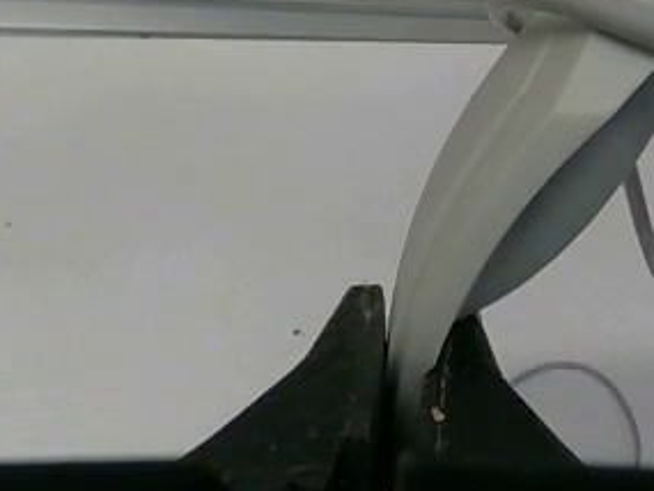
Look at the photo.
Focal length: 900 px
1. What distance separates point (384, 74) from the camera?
662 mm
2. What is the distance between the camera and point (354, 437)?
89 mm
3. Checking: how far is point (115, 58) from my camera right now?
626 mm
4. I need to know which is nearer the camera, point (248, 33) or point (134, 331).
point (134, 331)
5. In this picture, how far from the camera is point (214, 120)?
623 mm
